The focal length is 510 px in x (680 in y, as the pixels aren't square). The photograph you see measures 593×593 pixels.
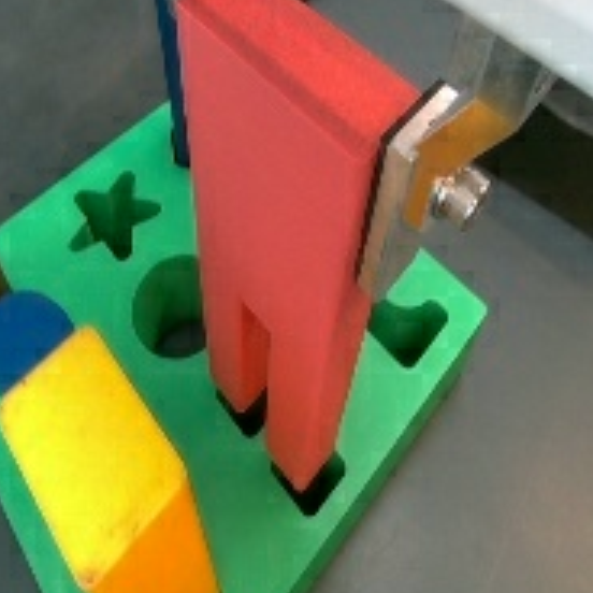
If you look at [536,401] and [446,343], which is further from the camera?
[536,401]

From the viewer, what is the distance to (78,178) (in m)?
0.312

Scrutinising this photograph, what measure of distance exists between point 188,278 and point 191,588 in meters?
0.158

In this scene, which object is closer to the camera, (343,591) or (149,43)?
(343,591)

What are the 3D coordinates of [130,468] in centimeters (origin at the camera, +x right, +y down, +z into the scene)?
(-4.3, 3.3, 12.7)

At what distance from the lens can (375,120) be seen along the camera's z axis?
4.28 inches

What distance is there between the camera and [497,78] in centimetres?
9.3

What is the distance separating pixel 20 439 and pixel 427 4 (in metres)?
0.493

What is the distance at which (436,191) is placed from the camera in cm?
10.6

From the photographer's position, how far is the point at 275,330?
0.552 ft

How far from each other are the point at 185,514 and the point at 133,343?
0.138 m

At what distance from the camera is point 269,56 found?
117 millimetres

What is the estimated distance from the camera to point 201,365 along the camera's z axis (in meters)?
0.257

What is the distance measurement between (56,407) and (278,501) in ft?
0.392

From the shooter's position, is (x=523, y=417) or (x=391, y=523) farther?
(x=523, y=417)

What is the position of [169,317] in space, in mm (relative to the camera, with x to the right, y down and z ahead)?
(-81, 10, 316)

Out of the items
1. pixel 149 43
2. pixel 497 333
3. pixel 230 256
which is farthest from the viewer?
pixel 149 43

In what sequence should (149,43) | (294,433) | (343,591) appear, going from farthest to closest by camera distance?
(149,43), (343,591), (294,433)

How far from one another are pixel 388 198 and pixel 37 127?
32.8 cm

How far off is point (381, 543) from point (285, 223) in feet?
0.601

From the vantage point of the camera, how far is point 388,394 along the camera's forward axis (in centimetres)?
25.5

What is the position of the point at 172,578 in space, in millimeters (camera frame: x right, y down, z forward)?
(-38, 64, 152)

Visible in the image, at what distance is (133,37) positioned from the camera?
391mm
